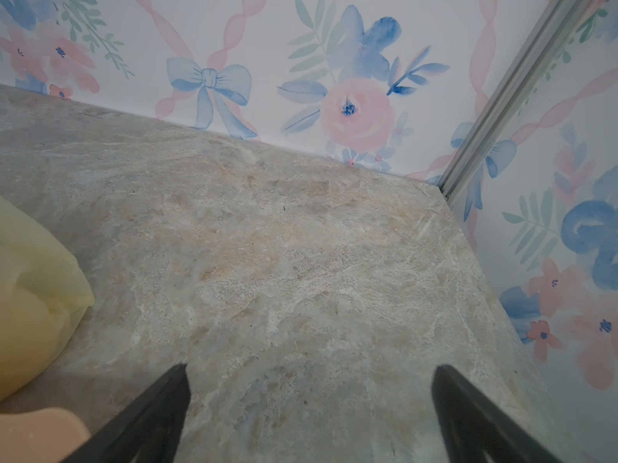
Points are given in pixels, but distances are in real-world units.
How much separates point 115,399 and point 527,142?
1.979 ft

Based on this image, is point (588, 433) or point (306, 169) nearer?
point (588, 433)

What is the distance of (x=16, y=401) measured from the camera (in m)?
0.187

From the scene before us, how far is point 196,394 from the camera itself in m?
0.212

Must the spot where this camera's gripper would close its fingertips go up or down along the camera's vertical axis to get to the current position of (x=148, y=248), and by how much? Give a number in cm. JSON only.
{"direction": "up", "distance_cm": 3.3}

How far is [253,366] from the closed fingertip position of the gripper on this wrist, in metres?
0.163

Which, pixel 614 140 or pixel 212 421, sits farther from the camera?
pixel 614 140

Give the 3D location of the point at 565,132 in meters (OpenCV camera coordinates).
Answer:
(0.364, -0.131, 0.359)

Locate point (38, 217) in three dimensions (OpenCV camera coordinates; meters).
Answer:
(-0.293, -0.015, 0.290)

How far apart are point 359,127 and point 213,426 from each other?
487mm

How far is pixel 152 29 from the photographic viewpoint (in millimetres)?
422

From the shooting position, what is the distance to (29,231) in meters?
0.195

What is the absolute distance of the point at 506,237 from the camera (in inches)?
16.71

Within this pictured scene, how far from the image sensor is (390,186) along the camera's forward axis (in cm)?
50.2

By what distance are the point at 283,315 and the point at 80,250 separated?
219 mm

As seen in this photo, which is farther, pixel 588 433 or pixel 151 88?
pixel 151 88

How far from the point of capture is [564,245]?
0.335 m

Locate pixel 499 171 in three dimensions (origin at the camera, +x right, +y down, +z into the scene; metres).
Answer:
(0.346, -0.101, 0.462)

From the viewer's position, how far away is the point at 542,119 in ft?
1.293

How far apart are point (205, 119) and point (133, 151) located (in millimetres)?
153

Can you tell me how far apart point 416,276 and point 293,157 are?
0.292 metres

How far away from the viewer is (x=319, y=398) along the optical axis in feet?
0.755

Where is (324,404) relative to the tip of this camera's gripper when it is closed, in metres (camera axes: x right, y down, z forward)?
(0.011, 0.091, 0.133)

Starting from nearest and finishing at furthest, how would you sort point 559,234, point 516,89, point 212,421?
point 212,421, point 559,234, point 516,89

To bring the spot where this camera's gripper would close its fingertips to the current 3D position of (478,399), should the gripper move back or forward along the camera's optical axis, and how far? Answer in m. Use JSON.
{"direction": "back", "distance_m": 0.023}

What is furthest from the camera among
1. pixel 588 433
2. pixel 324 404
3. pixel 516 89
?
pixel 516 89

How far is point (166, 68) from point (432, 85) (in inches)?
18.46
